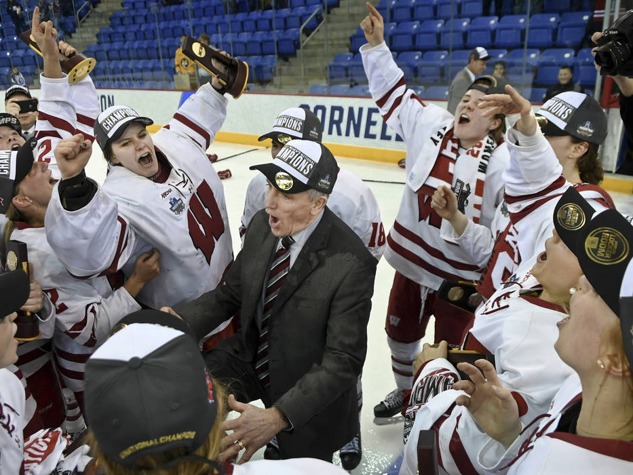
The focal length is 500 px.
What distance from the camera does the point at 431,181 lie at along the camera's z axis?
2.50 meters

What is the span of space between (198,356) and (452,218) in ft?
5.17

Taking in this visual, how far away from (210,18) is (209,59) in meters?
10.6

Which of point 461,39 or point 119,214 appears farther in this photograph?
point 461,39

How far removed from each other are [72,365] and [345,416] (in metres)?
1.11

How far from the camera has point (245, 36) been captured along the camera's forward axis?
1111cm

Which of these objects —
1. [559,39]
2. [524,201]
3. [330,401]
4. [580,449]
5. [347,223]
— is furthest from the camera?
[559,39]

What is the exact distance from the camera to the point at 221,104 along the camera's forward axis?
2.74 m

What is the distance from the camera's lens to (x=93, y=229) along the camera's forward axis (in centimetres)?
172

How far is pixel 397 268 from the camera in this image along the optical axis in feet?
8.98

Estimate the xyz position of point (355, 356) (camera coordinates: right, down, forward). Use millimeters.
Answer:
(129, 392, 1659)

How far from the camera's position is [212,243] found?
2.33m

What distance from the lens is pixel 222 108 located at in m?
2.77

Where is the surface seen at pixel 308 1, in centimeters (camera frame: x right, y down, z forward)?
(-18, -504, 1075)

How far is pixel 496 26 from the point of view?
7900 mm

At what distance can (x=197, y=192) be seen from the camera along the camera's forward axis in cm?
235

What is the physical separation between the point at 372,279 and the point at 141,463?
1022mm

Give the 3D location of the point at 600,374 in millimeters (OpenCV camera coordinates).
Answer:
(509, 246, 907)

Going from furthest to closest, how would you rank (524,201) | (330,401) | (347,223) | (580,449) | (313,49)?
(313,49), (347,223), (524,201), (330,401), (580,449)

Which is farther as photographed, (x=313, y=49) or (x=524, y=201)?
(x=313, y=49)

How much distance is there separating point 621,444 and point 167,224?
175 centimetres

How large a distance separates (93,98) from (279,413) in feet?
7.53
